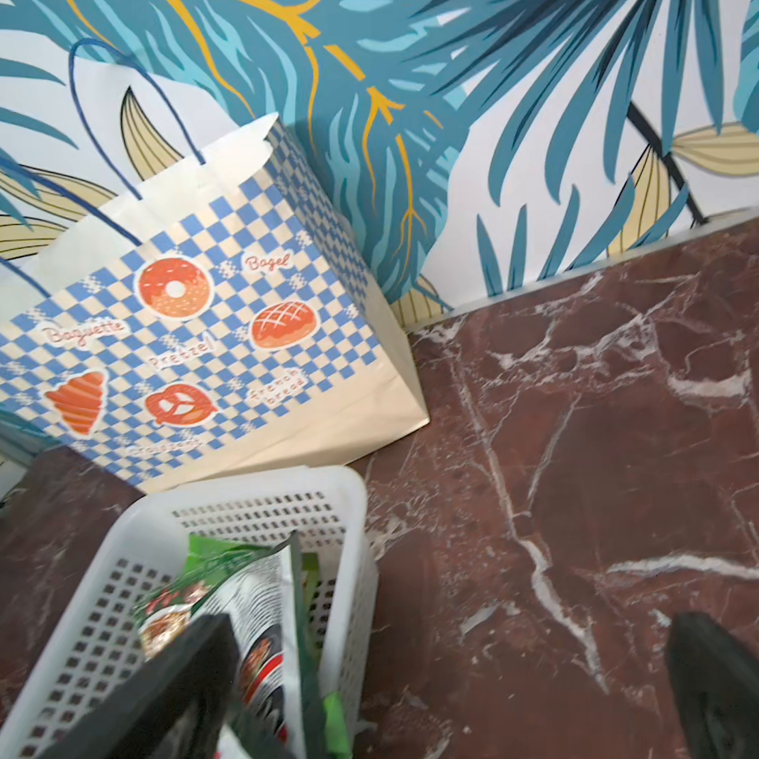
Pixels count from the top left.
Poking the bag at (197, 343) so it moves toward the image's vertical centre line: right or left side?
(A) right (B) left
(B) left
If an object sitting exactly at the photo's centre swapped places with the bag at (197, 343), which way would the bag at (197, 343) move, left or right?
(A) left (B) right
(B) right
